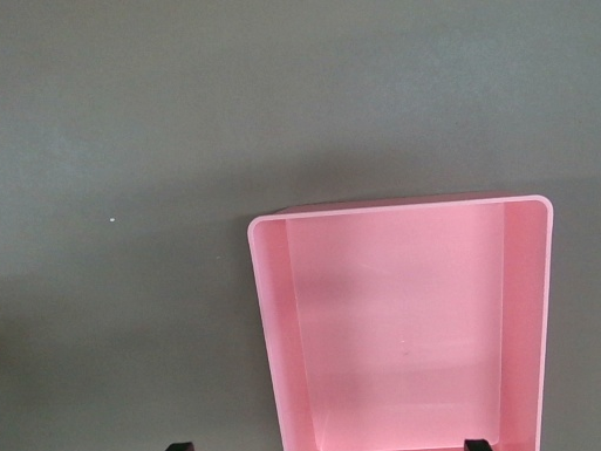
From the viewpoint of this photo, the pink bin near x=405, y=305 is 48.3 centimeters away.
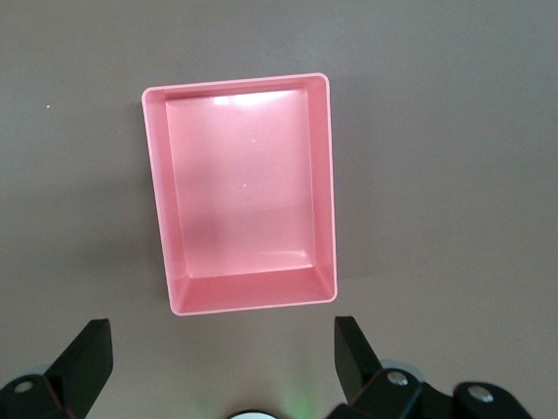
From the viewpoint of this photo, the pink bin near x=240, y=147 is 59.5 centimeters away.
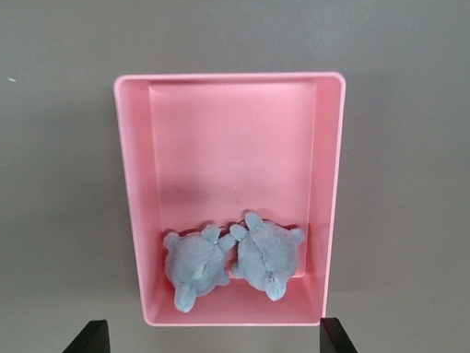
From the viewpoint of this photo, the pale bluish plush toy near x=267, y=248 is 47.9 centimeters away.
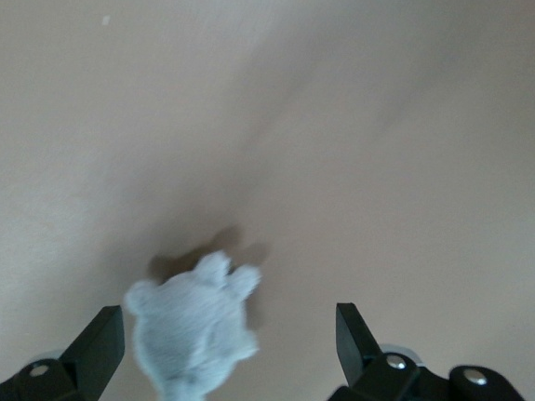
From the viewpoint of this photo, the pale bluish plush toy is 24.1 centimeters away.
